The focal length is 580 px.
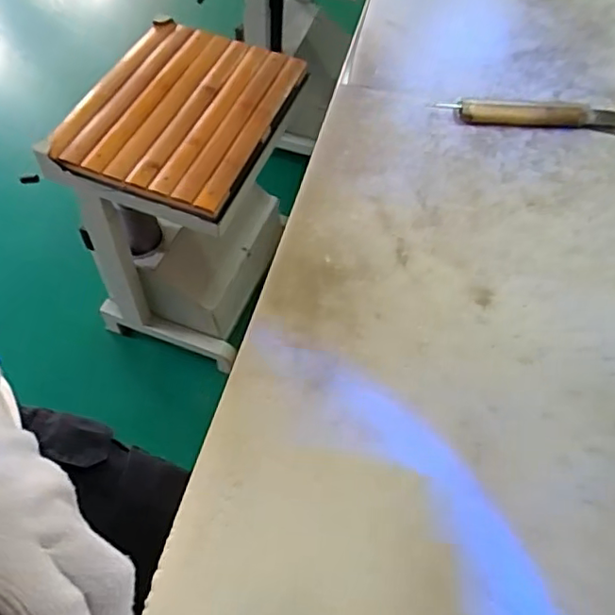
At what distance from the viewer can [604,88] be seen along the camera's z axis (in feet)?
1.840

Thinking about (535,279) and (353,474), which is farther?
(535,279)

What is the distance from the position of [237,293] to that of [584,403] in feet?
2.622

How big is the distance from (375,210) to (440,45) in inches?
8.70

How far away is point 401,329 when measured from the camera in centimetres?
39.9

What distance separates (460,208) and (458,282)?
75 mm

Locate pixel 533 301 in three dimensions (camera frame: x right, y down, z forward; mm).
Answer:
(163, -4, 417)

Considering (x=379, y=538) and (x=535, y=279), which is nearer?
(x=379, y=538)

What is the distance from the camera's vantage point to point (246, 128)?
34.73 inches

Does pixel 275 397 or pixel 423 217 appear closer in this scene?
pixel 275 397

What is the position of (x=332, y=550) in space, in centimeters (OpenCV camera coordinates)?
(1.4, 13.4, 31.8)

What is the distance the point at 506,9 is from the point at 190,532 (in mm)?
586

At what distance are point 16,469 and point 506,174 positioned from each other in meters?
0.418

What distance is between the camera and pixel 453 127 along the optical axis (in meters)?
0.521

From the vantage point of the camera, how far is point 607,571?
12.45 inches

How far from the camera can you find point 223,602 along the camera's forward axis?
30.4 cm

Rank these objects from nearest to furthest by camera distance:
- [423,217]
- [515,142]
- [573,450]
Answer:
1. [573,450]
2. [423,217]
3. [515,142]

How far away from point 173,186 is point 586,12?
547 mm

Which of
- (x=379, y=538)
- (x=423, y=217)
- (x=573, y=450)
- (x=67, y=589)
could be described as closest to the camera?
(x=67, y=589)

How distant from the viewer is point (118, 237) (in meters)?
0.955

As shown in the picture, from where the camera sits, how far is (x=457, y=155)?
501 millimetres

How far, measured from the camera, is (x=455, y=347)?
1.282 ft

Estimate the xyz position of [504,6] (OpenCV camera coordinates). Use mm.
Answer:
(205, -314, 613)
